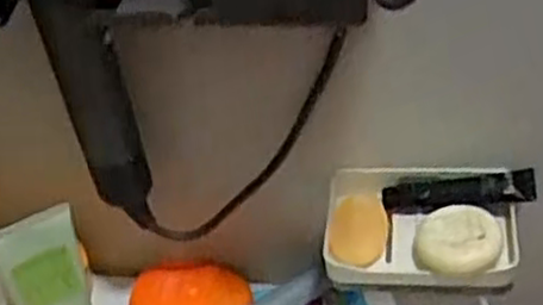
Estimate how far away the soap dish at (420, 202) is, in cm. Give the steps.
Edge pixels: (328, 196), (534, 200)
True size ~ 13.6 cm
Size in pixels = sqrt((534 - 328)**2 + (200 - 196)**2) = 206 px
Focal length ~ 880 px
Depth = focal length * true size / size in pixels = 880 * 13.6 / 206 = 58.1 cm
